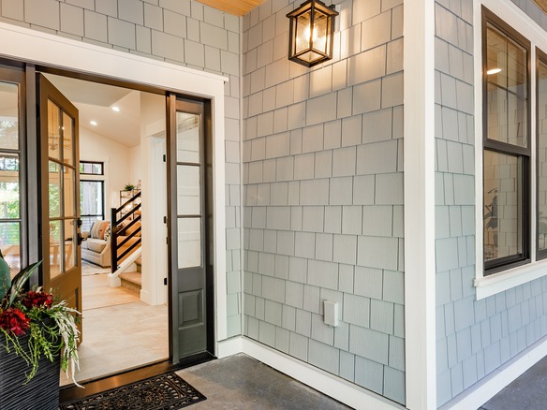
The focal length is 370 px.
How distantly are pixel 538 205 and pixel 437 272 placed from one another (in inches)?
65.1

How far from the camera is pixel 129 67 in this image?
8.36ft

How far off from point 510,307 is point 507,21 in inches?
79.7

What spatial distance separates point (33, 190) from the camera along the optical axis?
7.22 ft

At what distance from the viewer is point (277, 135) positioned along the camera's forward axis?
294 cm

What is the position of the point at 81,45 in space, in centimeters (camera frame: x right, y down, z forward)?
(-127, -106, 232)

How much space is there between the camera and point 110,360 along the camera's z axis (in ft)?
9.59

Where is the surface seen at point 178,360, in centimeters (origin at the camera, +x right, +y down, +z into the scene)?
(-76, 124, 288)

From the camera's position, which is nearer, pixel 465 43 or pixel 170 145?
pixel 465 43

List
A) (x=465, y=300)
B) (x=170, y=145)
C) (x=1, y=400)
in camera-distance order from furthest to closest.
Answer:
1. (x=170, y=145)
2. (x=465, y=300)
3. (x=1, y=400)

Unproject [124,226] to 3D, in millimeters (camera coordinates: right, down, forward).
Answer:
(-3144, 441, 7466)

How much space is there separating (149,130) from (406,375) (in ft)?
12.9

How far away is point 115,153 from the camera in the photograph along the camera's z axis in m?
10.6

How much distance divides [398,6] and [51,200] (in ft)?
8.62

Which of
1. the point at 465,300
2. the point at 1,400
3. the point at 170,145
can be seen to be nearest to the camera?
the point at 1,400

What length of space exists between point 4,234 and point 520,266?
3.54 metres

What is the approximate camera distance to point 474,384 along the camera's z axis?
94.9 inches

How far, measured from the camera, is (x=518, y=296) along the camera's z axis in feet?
9.57

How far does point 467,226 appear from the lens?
7.73 feet

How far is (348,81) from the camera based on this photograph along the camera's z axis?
2.44 meters

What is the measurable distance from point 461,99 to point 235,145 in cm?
171

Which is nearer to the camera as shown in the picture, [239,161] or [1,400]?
[1,400]

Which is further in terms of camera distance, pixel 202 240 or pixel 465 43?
pixel 202 240
